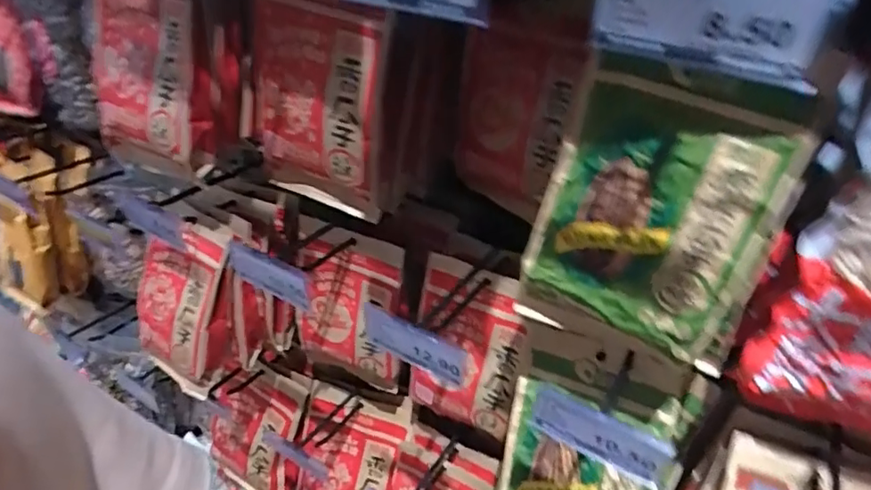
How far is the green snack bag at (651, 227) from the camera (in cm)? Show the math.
Endpoints: (729, 75), (634, 350)
Physical size ≈ 19.8 cm
Size in pixels = √((729 − 634)² + (350 − 75)²) = 291 px
Focal length ≈ 560 px
Depth = focal length × physical size ÷ size in pixels = 560 × 19.8 ÷ 291 = 38.1 cm
